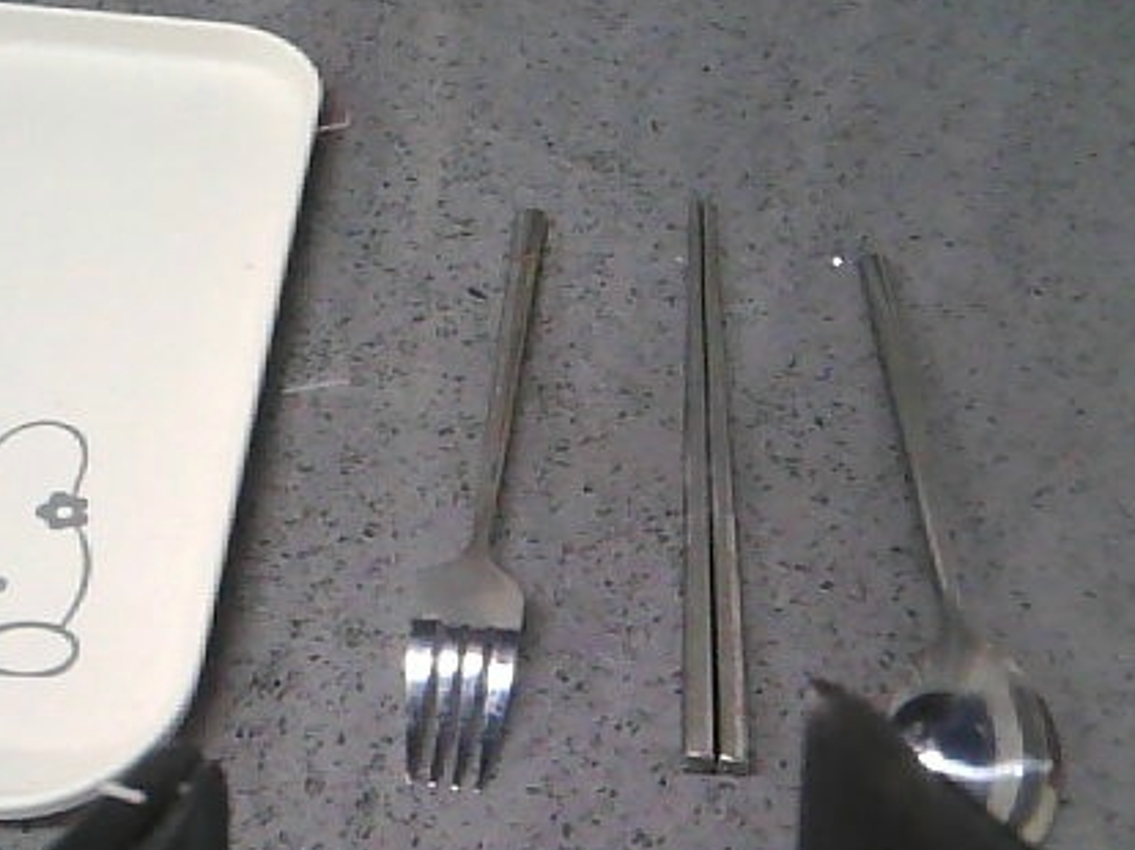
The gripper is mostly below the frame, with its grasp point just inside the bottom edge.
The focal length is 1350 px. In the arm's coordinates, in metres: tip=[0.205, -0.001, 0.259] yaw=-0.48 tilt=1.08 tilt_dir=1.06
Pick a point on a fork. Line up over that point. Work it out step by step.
Fork: at (483, 527)
Spot straight below the gripper: below the image
Offset right in the image ≈ -0.003 m
Offset up in the image ≈ 0.146 m
Image right, in the arm's axes = (cos(yaw), sin(yaw)) = (cos(-0.48), sin(-0.48)) = (0.887, -0.462)
Image up, in the arm's axes = (-sin(yaw), cos(yaw)) = (0.462, 0.887)
Move = offset right × image right + offset up × image up = -0.003 × (0.887, -0.462) + 0.146 × (0.462, 0.887) = (0.065, 0.131) m
Target = tip + move = (0.205, -0.001) + (0.065, 0.131) = (0.270, 0.130) m
Distance to move = √(0.065² + 0.131²) = 0.146 m
Already lined up (within 0.02 m)? 0.146 ≥ 0.02, so no
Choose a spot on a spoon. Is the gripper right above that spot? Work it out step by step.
Spoon: at (960, 653)
Spot straight below the gripper: below the image
Offset right in the image ≈ 0.105 m
Offset up in the image ≈ 0.118 m
Image right, in the arm's axes = (cos(yaw), sin(yaw)) = (cos(-0.48), sin(-0.48)) = (0.887, -0.462)
Image up, in the arm's axes = (-sin(yaw), cos(yaw)) = (0.462, 0.887)
Move = offset right × image right + offset up × image up = 0.105 × (0.887, -0.462) + 0.118 × (0.462, 0.887) = (0.148, 0.056) m
Target = tip + move = (0.205, -0.001) + (0.148, 0.056) = (0.353, 0.055) m
Distance to move = √(0.148² + 0.056²) = 0.158 m
Lined up (within 0.02 m)? 0.158 ≥ 0.02, so no
